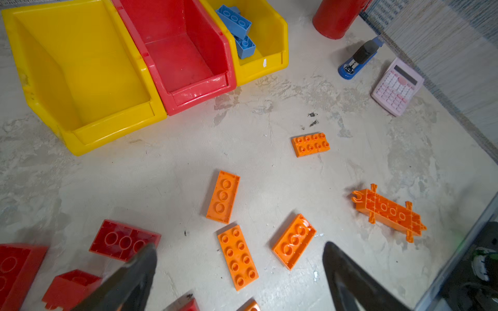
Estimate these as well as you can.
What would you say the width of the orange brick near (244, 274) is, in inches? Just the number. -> 1.2
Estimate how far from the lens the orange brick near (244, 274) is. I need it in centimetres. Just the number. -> 21.9
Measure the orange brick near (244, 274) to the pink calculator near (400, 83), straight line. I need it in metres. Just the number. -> 0.505
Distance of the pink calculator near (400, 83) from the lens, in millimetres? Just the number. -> 404
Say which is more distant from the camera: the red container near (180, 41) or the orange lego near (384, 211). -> red container
